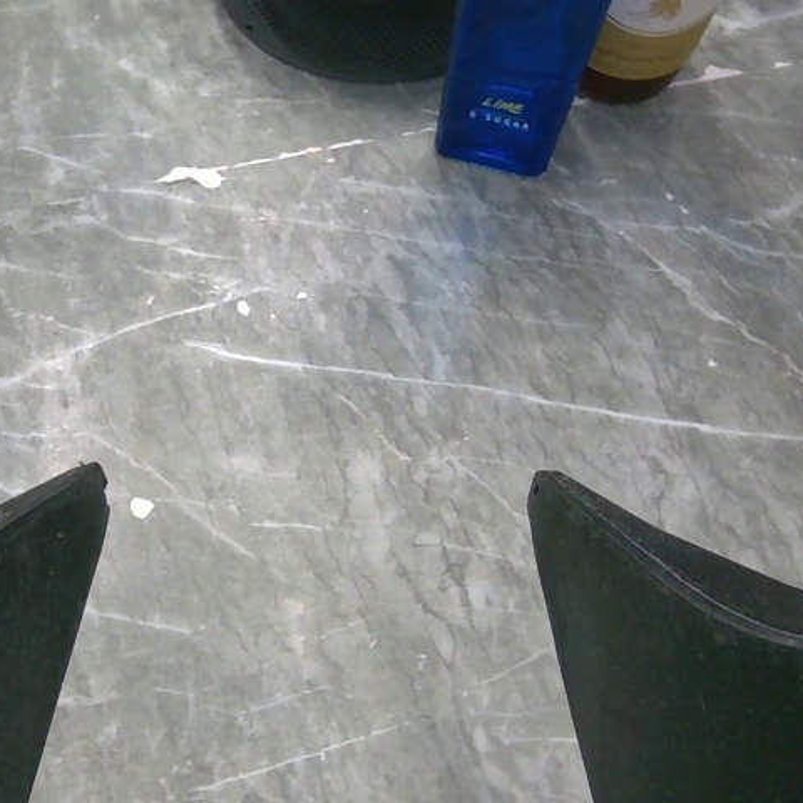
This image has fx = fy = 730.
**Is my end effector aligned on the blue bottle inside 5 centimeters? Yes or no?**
no

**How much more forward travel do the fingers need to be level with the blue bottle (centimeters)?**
23.1 centimeters

